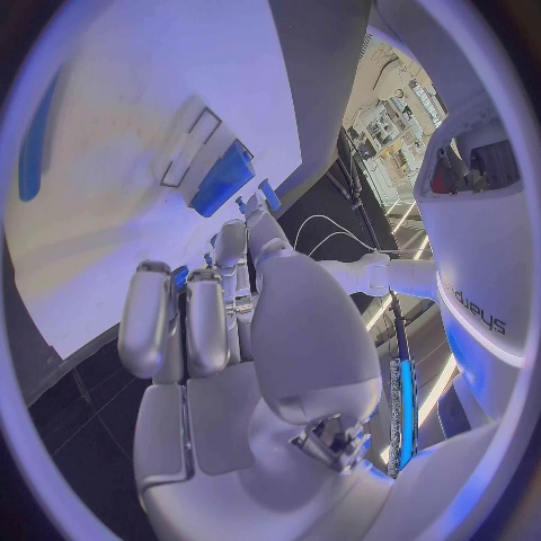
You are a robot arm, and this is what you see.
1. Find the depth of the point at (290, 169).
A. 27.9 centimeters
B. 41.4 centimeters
A.
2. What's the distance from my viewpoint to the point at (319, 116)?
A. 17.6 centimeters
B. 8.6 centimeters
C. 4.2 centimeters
A.
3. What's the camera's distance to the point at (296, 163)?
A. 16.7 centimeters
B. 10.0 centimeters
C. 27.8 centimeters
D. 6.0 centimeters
C.
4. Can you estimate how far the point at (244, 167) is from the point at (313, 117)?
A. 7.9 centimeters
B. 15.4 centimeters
B.
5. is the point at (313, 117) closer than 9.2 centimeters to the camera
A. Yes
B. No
B.
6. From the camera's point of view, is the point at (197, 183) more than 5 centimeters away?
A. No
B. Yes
B.
